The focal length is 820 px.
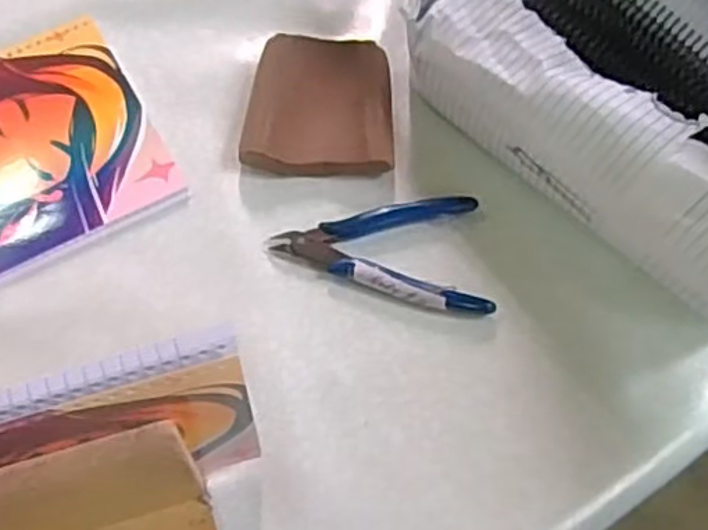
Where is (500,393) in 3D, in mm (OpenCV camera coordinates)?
(78, 69, 446)

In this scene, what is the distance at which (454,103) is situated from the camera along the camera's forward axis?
0.48 m

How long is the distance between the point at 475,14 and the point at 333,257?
15.6 cm

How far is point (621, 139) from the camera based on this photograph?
0.41m

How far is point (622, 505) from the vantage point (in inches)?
17.23

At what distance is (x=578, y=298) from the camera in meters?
0.48

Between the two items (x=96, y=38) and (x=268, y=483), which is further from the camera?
(x=96, y=38)

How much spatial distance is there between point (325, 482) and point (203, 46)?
0.949 feet

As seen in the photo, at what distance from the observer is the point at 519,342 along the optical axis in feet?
1.51

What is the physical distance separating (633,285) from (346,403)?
0.601 feet

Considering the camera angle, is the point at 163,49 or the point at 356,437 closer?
the point at 356,437

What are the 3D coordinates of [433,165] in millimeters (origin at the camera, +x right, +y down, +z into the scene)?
(49, -61, 502)

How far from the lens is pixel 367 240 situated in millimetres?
468

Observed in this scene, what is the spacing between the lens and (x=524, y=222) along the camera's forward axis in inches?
19.29

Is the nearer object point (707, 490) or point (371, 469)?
point (371, 469)

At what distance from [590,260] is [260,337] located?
0.20m

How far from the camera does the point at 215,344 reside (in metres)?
0.28

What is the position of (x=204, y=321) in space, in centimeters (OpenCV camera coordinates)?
(-8.2, 3.1, 45.0)

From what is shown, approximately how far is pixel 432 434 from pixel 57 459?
0.20 metres

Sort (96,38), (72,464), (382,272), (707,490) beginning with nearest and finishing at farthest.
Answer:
(72,464) < (382,272) < (96,38) < (707,490)

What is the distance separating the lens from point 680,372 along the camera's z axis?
456mm

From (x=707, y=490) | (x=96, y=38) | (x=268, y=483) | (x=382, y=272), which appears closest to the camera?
(x=268, y=483)

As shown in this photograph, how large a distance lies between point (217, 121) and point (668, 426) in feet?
1.02
